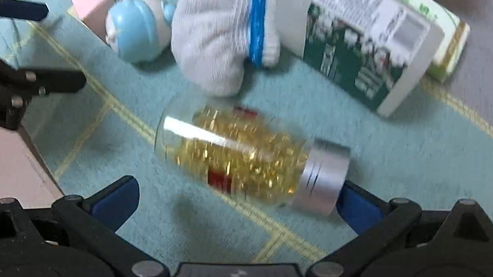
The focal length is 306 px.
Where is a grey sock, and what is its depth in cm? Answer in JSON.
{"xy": [220, 34], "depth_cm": 17.1}
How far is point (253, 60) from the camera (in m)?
0.177
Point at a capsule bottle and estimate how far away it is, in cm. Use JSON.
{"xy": [245, 153], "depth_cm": 13.6}
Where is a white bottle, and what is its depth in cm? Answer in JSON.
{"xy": [360, 34], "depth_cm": 12.8}
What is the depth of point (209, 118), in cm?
14.5
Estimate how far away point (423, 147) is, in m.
0.159
